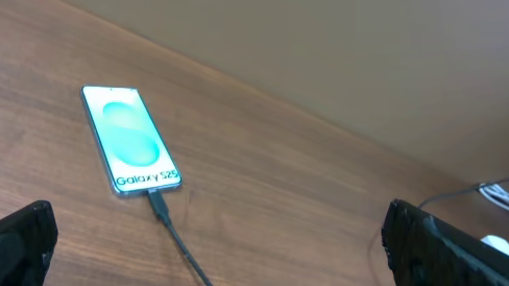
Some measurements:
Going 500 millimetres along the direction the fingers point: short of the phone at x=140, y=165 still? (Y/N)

N

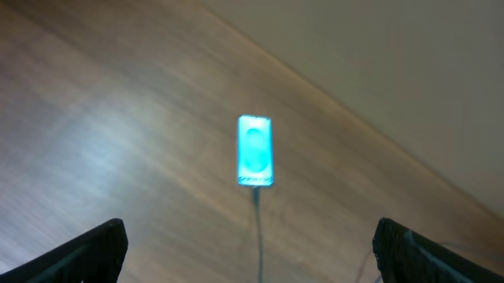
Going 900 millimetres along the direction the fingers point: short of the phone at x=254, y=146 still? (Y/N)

N

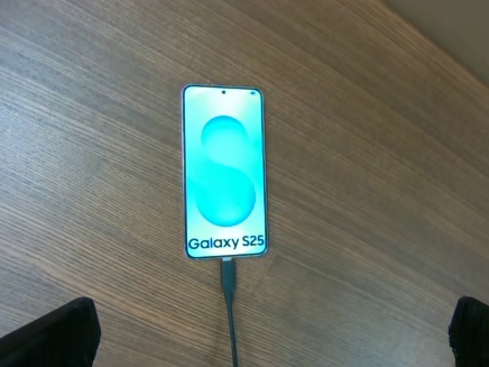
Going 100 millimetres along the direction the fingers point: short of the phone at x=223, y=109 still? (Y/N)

Y

